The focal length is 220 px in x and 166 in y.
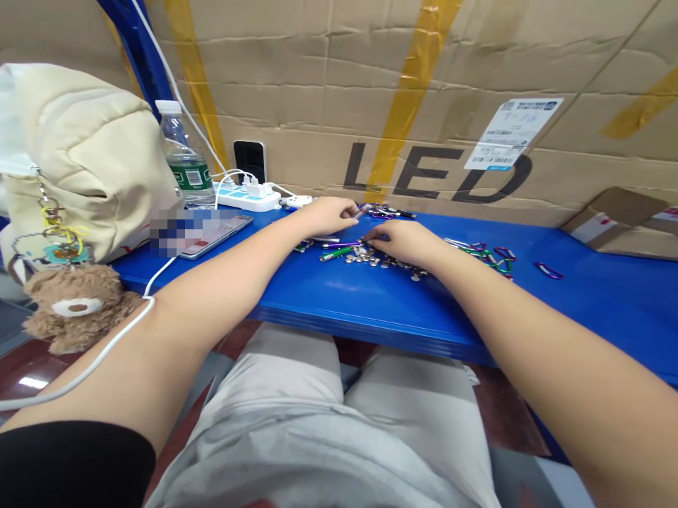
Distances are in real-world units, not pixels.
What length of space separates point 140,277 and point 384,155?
0.52m

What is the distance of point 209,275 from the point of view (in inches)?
7.62

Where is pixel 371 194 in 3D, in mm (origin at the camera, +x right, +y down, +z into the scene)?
(70, -179, 531)

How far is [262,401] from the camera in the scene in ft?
1.10

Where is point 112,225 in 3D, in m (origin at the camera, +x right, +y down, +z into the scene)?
(-0.249, -0.041, 0.206)

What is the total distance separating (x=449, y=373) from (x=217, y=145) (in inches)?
31.07

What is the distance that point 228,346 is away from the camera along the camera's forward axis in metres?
0.89

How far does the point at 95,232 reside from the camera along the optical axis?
19.8 centimetres

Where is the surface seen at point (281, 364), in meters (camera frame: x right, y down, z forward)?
(-0.104, 0.265, 0.388)

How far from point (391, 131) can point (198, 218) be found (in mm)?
404

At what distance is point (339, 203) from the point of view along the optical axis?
31.9 cm

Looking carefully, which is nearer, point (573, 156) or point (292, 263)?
point (292, 263)

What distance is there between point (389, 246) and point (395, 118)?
31.1 centimetres

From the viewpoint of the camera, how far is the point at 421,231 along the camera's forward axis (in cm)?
30.0

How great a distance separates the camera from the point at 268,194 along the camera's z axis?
0.46 meters

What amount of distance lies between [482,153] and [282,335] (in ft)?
1.95

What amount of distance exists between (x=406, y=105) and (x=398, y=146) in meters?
0.08

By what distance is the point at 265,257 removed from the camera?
230mm

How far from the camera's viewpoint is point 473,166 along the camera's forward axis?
465mm
